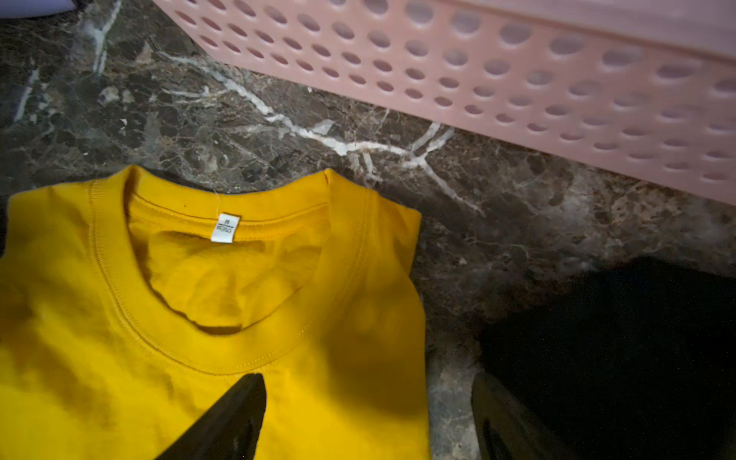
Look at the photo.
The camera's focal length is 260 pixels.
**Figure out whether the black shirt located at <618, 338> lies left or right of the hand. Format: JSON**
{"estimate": "right"}

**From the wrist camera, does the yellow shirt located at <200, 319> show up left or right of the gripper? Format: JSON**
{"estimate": "left"}

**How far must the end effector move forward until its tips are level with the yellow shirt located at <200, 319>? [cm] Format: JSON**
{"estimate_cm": 5}

